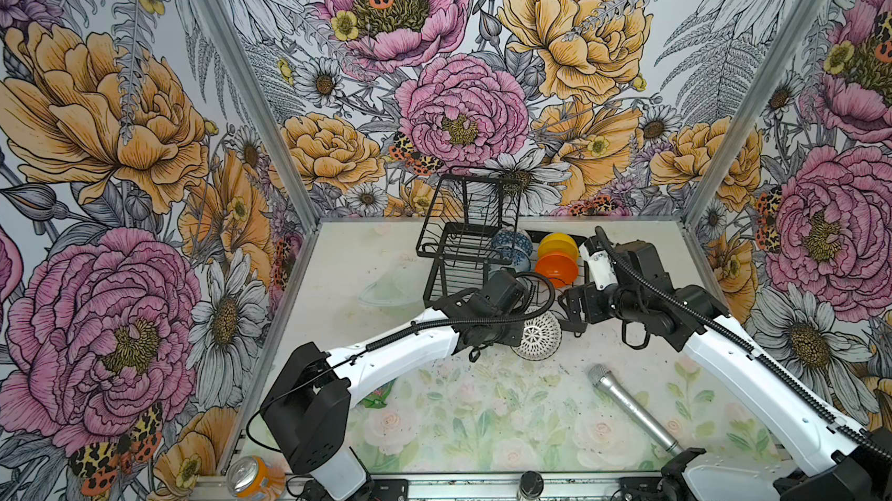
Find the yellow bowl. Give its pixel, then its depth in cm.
(554, 241), 105.1 cm
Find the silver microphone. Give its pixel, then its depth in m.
(602, 376), 0.872 m
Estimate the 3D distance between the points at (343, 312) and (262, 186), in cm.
38.3
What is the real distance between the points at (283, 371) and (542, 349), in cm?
52.3
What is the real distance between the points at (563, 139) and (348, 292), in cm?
70.6
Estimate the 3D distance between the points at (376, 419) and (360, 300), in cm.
31.8
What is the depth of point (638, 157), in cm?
111.1
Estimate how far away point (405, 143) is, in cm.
107.5
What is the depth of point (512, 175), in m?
1.159
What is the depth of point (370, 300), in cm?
105.3
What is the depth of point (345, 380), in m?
0.454
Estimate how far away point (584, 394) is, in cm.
89.4
